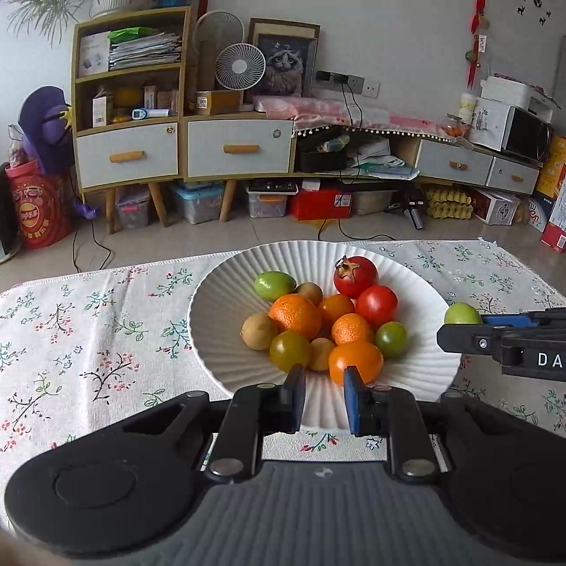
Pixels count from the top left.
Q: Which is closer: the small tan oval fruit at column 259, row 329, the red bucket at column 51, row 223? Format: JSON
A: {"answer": "small tan oval fruit"}
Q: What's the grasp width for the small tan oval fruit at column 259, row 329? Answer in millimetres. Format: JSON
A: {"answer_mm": 25}
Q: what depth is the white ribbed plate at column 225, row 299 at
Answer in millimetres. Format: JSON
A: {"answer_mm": 250}
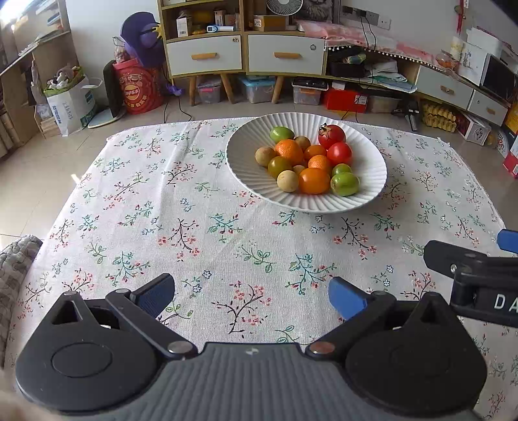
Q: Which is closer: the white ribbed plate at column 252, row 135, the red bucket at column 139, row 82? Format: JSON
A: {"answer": "white ribbed plate"}
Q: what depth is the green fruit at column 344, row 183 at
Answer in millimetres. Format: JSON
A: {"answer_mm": 246}
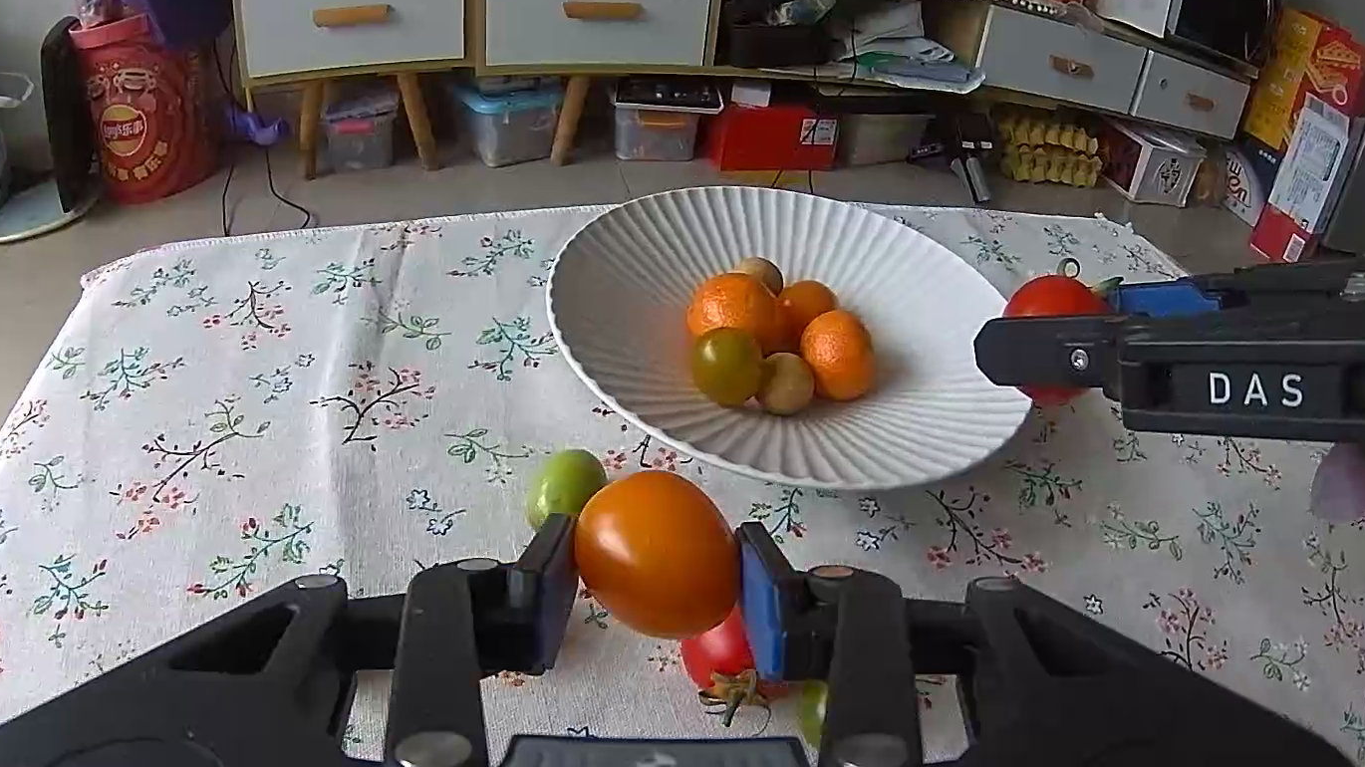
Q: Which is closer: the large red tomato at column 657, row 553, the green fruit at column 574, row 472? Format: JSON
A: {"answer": "large red tomato"}
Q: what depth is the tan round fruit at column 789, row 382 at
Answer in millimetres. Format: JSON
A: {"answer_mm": 287}
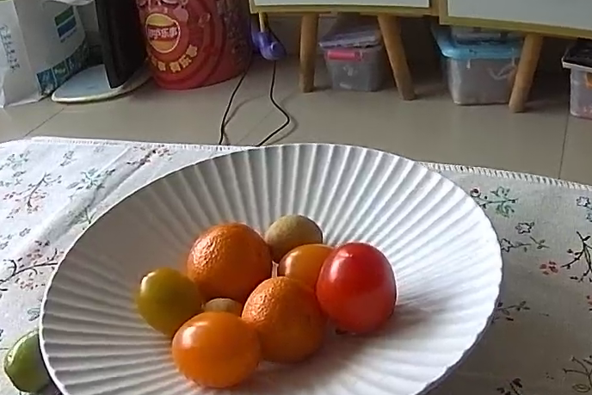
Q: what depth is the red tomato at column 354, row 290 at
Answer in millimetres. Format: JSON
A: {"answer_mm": 260}
